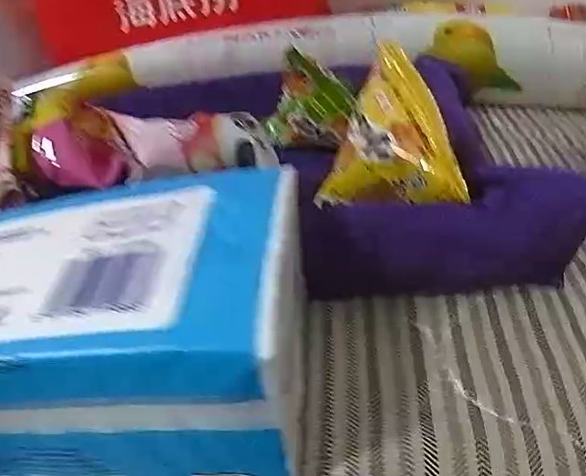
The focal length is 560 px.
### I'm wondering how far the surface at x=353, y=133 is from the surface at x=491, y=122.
18.6 centimetres

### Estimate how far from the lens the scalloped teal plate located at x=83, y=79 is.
no scalloped teal plate visible

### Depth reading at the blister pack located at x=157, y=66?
no blister pack in this image

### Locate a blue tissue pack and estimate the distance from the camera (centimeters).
x=93, y=327, 12.8 centimetres

